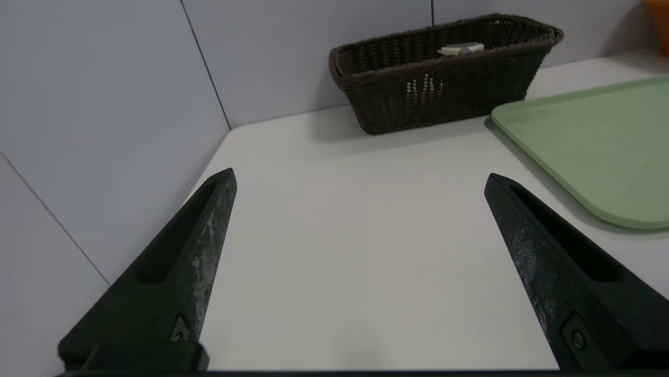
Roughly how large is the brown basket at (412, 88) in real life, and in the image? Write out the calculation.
Real size ≈ 25.7 cm
Edge pixels: (345, 93), (547, 52)
Apparent size = √((547 − 345)² + (93 − 52)²) = 206 px
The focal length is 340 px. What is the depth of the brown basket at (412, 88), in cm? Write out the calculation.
Depth = focal length × real size ÷ apparent size = 340 × 25.7 ÷ 206 = 42.4 cm
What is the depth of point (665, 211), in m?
0.267
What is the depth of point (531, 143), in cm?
39.0
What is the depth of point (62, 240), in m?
0.276
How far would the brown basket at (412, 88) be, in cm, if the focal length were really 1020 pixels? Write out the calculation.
Depth = focal length × real size ÷ apparent size = 1020 × 25.7 ÷ 206 = 127.3 cm
